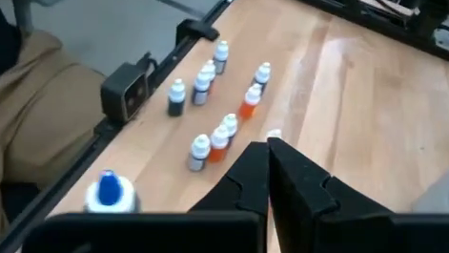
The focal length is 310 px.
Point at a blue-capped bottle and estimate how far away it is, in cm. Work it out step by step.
Pixel: (112, 198)
Opposite edges: (87, 191), (134, 191)
Span in the image = 134 − 87 = 47 px
True span ≈ 2.8 cm
Distance = focal length × true span / span in the image = 310 × 2.8 / 47 = 18.5 cm
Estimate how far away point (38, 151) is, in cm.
54.8
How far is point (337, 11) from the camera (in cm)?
62.3
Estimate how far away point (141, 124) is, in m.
0.343
